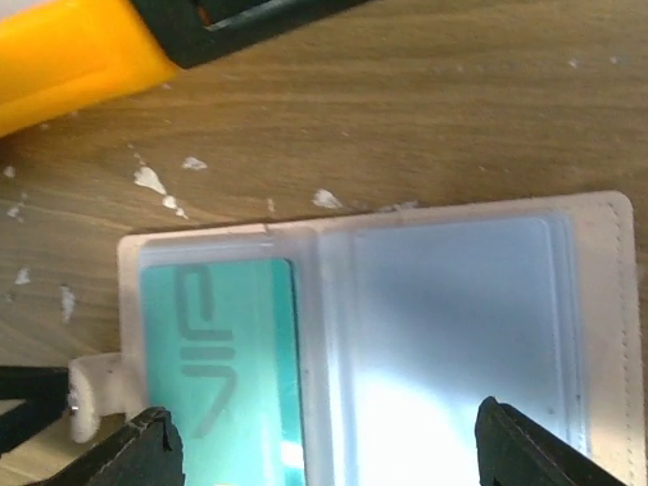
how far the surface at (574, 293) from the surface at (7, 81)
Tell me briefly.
distance from the surface at (574, 293) to the surface at (7, 81) is roughly 17.1 centimeters

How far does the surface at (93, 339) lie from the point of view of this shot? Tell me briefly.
The camera sees the surface at (93, 339) at a depth of 18.6 centimeters.

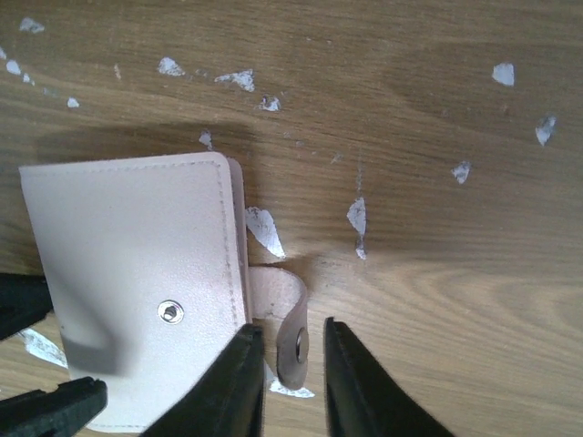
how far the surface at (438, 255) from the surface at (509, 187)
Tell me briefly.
distance from the surface at (438, 255) to the surface at (509, 187) is roughly 3.2 centimeters

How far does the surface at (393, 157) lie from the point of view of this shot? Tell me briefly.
The camera sees the surface at (393, 157) at a depth of 11.7 centimeters.

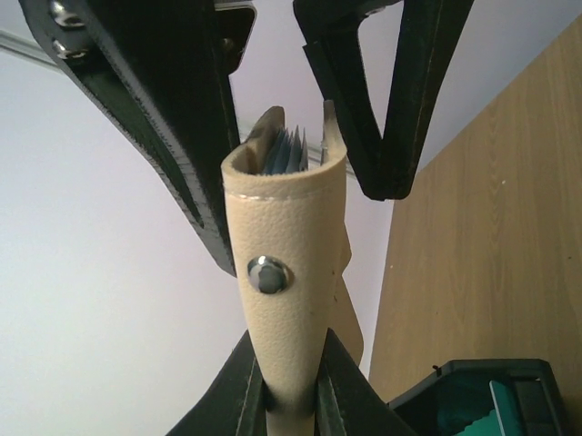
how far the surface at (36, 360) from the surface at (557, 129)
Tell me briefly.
distance from the surface at (36, 360) to the surface at (557, 129) is roughly 72.8 centimeters

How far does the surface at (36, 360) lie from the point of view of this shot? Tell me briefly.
The camera sees the surface at (36, 360) at a depth of 51.5 centimeters.

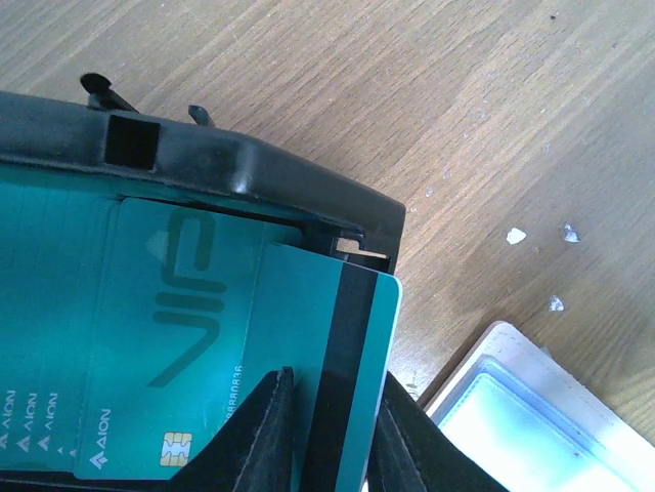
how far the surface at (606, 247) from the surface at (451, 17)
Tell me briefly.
distance from the surface at (606, 247) to the surface at (451, 17) is roughly 10.3 centimeters

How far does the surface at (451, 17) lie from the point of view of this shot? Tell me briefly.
The camera sees the surface at (451, 17) at a depth of 13.9 centimeters.

